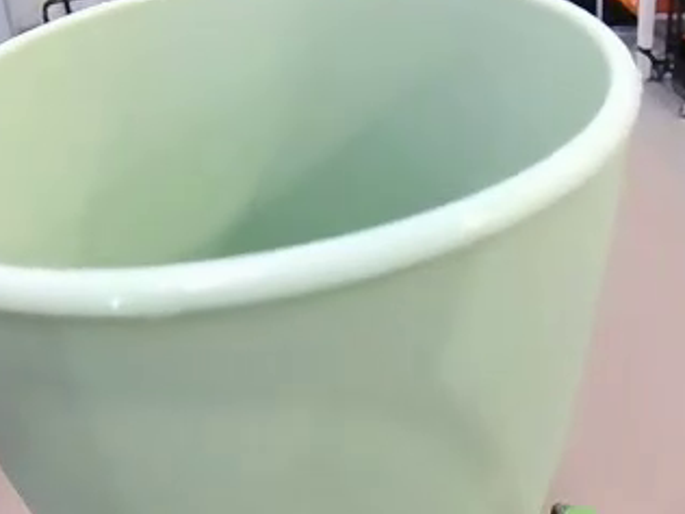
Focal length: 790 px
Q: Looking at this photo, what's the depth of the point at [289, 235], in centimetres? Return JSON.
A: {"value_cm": 12.6}
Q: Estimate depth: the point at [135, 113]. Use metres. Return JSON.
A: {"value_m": 0.108}
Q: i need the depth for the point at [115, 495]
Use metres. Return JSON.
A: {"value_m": 0.063}
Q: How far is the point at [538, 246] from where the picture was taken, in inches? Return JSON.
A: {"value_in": 2.2}
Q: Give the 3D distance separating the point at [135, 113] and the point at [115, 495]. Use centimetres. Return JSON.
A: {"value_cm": 6.2}
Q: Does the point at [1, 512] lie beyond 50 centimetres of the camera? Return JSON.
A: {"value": false}
